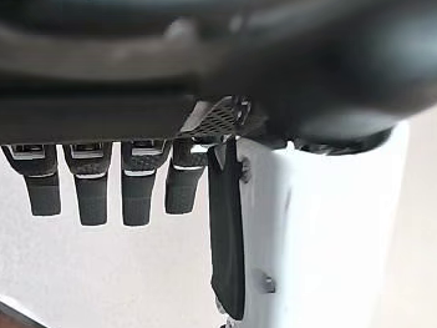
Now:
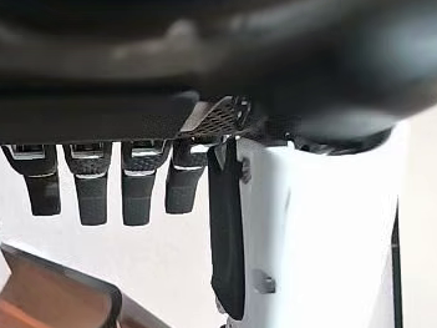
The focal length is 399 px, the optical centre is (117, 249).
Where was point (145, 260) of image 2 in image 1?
[124, 324]
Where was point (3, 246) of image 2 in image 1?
out of view
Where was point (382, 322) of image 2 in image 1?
out of view
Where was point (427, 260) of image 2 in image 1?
out of view
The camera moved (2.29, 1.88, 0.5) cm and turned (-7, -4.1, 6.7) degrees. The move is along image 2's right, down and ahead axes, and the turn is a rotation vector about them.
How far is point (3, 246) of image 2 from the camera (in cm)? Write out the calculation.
In image 1: out of view, so can't triangulate
Estimated depth ≈ 50.6 cm
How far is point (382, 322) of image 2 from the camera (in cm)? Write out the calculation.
In image 1: out of view, so can't triangulate
Estimated depth ≈ 108.9 cm
